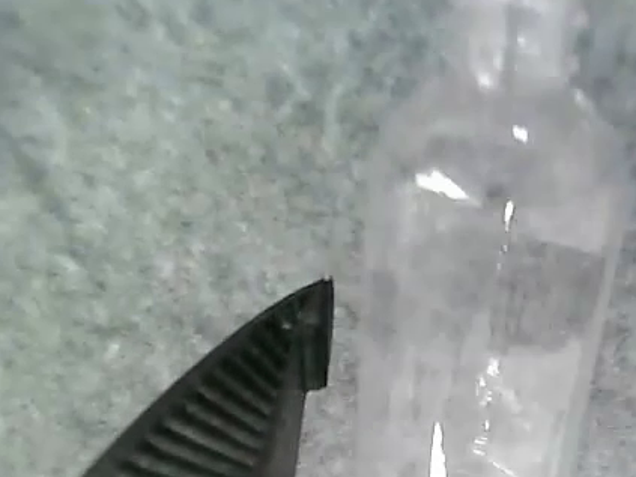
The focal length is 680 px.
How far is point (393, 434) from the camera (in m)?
0.160
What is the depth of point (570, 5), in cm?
12.1
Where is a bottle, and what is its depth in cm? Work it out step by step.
Pixel: (498, 185)
Endpoints: (363, 257), (610, 278)
Apparent span = √((610 - 363)² + (278 - 257)²) = 248 px
Real span ≈ 5.2 cm
Depth = focal length × real span / apparent span = 680 × 5.2 / 248 = 14.3 cm
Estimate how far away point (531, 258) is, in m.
0.142
